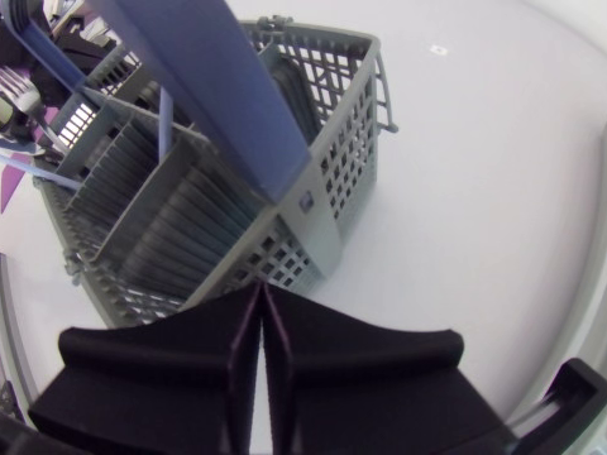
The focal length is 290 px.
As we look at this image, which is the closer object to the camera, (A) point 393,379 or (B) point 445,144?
(A) point 393,379

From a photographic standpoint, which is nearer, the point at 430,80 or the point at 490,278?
the point at 490,278

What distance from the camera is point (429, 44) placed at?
0.247 meters

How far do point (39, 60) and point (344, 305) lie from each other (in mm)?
303

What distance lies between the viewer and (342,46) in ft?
0.393

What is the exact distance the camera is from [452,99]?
8.47 inches

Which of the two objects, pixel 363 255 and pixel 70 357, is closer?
pixel 70 357

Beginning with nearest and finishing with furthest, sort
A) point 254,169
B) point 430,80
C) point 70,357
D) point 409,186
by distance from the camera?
point 70,357
point 254,169
point 409,186
point 430,80

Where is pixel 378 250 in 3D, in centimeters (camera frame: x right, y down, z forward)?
(5.0, 1.6, 18.6)

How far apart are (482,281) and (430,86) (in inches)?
6.89

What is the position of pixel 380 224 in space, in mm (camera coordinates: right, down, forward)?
(52, -2, 192)

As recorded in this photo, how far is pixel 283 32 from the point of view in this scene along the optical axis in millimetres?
129

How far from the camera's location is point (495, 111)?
7.88 inches

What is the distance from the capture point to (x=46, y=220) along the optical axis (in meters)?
0.302

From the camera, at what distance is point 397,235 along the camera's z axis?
0.610 ft

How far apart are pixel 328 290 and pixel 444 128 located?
0.158 m

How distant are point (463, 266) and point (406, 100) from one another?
0.148 meters

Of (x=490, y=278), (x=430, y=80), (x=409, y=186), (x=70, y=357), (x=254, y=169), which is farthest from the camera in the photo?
(x=430, y=80)

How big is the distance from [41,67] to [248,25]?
183 mm

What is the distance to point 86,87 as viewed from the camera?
0.159 m

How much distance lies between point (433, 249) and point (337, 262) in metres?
0.065

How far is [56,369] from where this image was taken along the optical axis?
20.4 cm

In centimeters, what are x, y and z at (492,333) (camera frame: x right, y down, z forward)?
(12.3, 6.8, 14.6)
